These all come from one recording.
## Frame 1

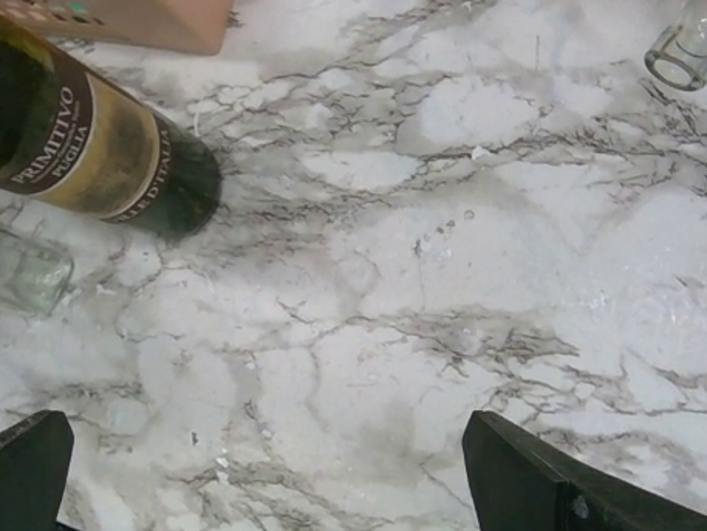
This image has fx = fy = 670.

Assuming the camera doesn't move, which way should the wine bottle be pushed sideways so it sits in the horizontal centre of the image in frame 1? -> right
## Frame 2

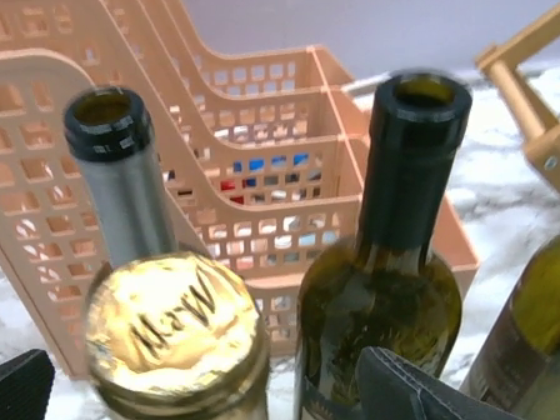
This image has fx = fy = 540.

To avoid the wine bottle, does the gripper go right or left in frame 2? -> left
